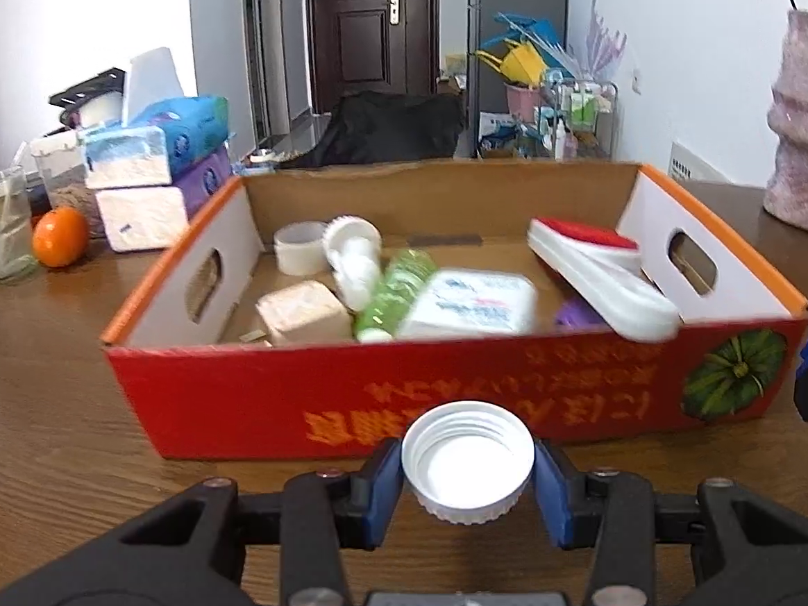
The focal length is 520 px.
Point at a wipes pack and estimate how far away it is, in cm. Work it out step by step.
Pixel: (470, 304)
Opposite edges: (412, 304), (536, 304)
Size in pixels = 536 - 412 = 124 px
Real size ≈ 6.3 cm
Distance = focal length × real size / size in pixels = 520 × 6.3 / 124 = 26.4 cm
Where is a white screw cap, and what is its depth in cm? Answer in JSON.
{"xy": [468, 459], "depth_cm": 14.9}
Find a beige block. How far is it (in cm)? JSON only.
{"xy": [303, 311], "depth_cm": 27.4}
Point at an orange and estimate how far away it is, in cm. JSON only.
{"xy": [60, 237], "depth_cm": 38.1}
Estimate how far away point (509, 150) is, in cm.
241.7
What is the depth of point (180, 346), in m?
0.251
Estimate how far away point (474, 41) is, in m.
2.635
